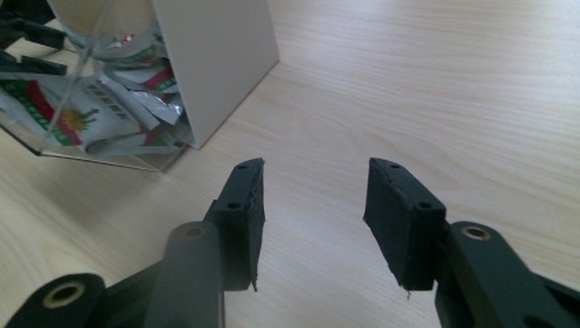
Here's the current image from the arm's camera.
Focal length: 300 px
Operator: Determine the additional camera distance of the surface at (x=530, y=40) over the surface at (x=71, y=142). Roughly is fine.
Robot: 7 centimetres
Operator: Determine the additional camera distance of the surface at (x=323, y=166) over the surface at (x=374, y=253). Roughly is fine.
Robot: 4 centimetres
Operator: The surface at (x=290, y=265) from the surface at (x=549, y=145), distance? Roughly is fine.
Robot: 18 centimetres
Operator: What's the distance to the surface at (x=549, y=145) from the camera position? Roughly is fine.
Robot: 19 centimetres
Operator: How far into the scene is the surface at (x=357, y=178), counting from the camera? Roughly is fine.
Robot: 20 centimetres
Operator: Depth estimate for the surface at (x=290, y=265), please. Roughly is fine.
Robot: 18 centimetres
